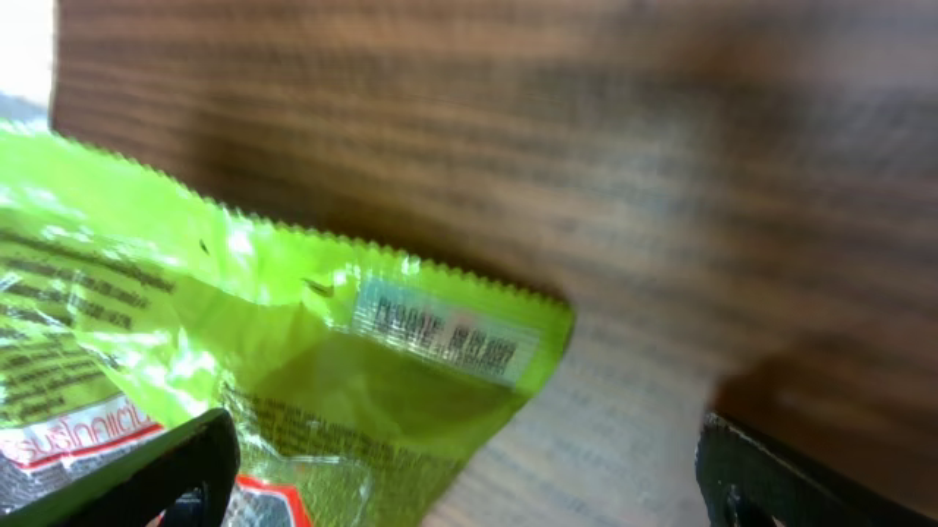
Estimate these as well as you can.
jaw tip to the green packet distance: 7.5 cm.
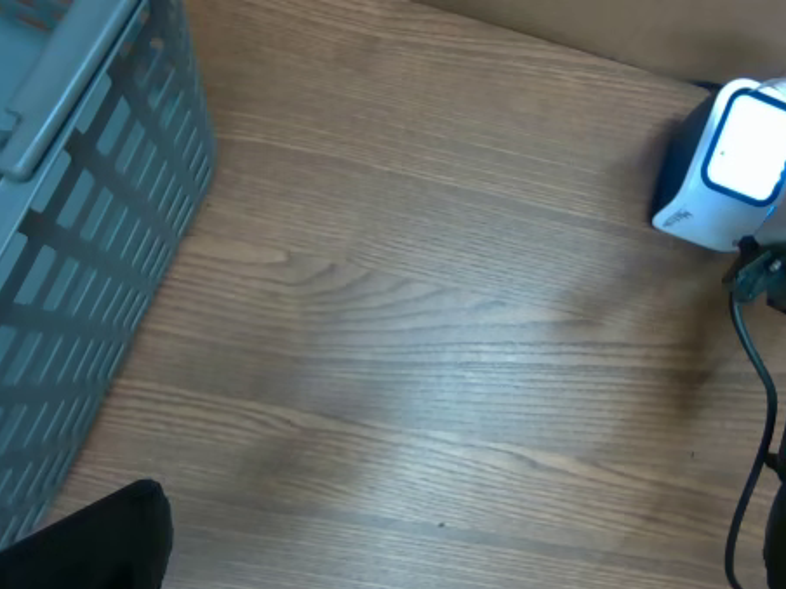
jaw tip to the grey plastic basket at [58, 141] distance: 19.1 cm.
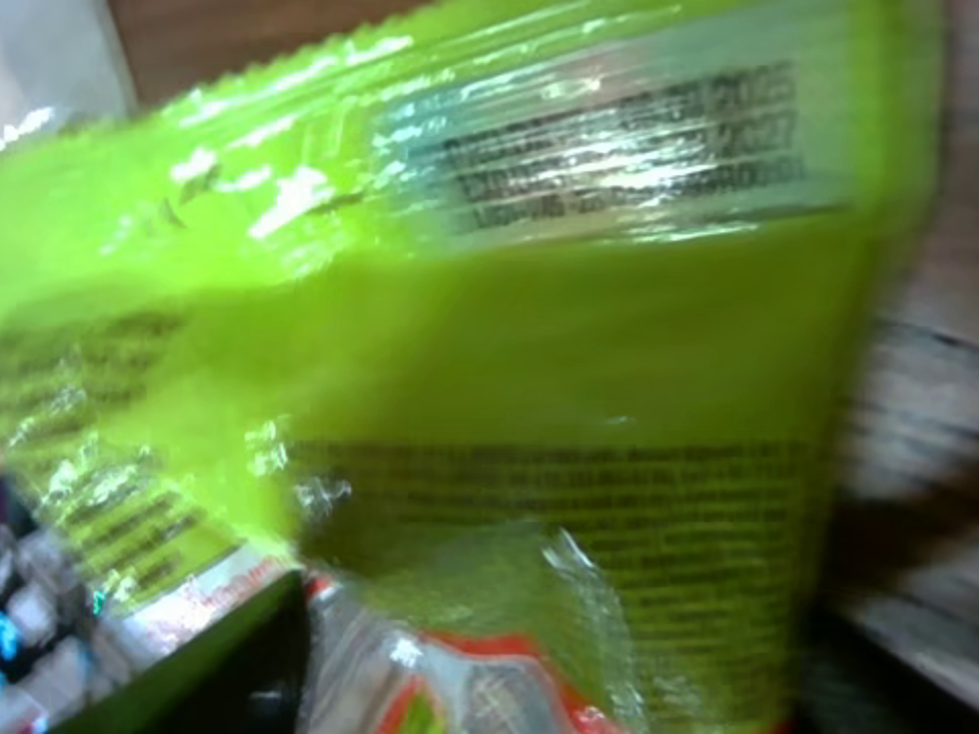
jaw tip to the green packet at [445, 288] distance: 4.9 cm.
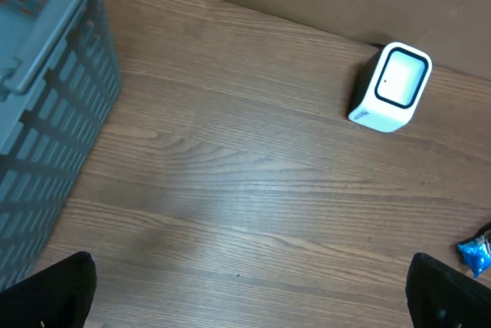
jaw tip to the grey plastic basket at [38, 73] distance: 18.5 cm.
